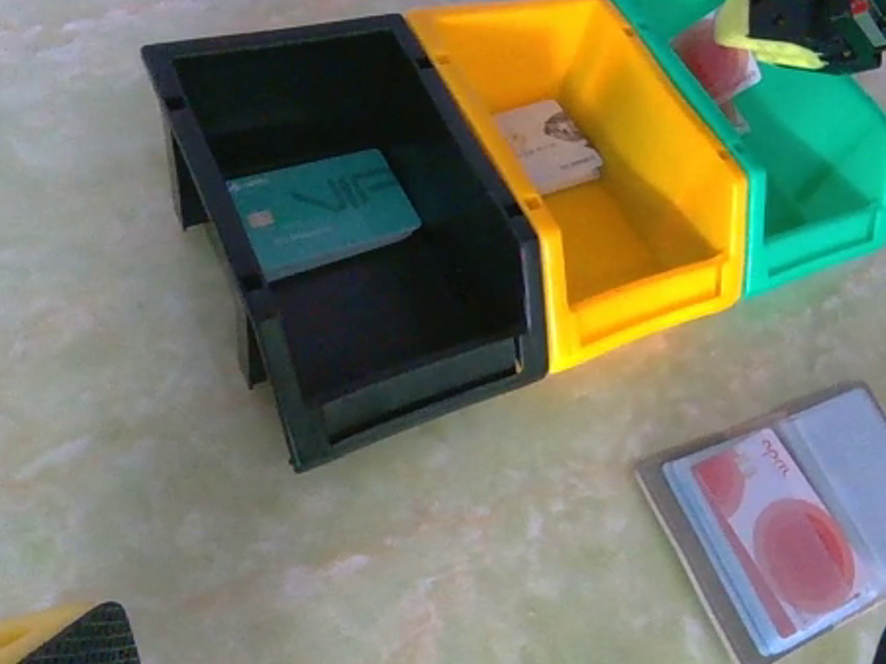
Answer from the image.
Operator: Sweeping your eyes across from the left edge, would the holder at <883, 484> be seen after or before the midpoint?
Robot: After
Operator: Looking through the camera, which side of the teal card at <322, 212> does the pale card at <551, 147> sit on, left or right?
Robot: Right
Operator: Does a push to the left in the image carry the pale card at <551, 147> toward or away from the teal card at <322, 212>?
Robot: Toward
